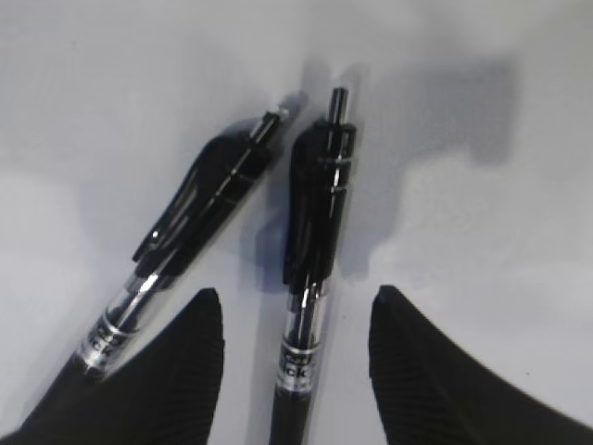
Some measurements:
How far does the hand have to reach forward to get level with the black pen at pixel (x=232, y=162)?
=> Around 1.0 cm.
What's the horizontal offset of the black pen at pixel (x=232, y=162) from the tool tip in this view?
=> Left 1.5 cm.
What up/down adjustment of the end effector, in its own frame, centers it on the black pen at pixel (x=232, y=162)?
=> Up 3.5 cm.
